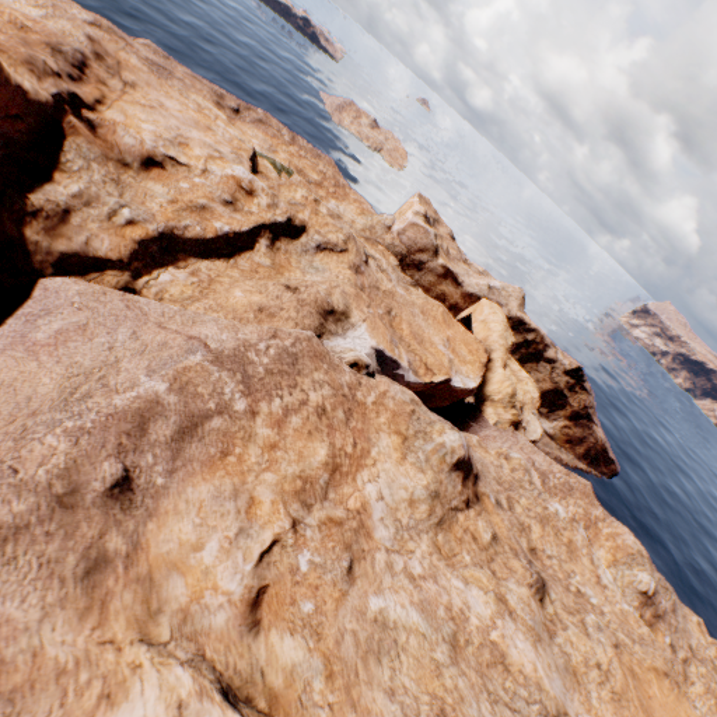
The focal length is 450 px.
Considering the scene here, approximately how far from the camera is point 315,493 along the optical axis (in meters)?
20.4

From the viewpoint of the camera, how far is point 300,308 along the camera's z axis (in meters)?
28.6

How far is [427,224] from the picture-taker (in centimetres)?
6535

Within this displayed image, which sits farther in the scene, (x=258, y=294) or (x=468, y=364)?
(x=468, y=364)

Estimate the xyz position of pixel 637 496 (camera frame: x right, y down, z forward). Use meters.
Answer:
(46.43, 23.06, 75.39)

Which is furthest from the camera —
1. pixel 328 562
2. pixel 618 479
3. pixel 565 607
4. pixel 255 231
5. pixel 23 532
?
pixel 618 479

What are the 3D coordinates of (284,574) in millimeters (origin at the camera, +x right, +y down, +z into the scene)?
(-2874, 8437, 16964)

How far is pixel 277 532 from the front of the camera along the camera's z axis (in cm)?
1787

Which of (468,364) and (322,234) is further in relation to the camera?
(468,364)

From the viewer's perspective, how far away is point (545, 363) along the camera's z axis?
6664 cm

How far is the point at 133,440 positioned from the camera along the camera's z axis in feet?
51.1

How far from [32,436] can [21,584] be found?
4.80 meters

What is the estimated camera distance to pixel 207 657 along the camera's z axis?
13.3 m

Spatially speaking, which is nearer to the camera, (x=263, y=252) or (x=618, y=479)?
(x=263, y=252)

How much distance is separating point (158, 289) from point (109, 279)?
105 inches

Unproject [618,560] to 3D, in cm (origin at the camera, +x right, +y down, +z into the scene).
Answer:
(2371, 1854, 4102)

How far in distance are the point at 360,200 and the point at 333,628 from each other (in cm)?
5864

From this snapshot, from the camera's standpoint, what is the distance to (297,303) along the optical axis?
28.7 metres

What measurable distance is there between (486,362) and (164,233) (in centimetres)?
3369

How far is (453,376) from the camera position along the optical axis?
41646mm

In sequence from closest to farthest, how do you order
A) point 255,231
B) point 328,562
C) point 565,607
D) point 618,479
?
1. point 328,562
2. point 565,607
3. point 255,231
4. point 618,479

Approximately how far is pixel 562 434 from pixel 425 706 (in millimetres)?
59979

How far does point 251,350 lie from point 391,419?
993 centimetres
